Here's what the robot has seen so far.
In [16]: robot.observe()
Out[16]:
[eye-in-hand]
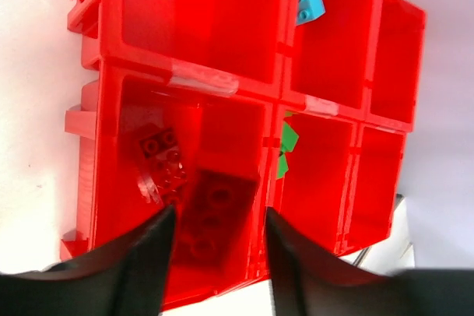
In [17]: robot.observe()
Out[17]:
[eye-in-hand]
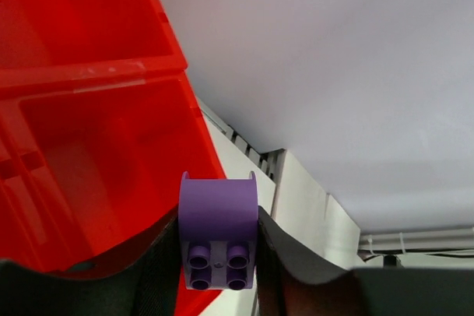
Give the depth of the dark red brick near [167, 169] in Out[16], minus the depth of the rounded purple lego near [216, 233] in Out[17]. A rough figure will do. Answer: 5 inches
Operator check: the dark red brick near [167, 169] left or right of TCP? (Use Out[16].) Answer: Left
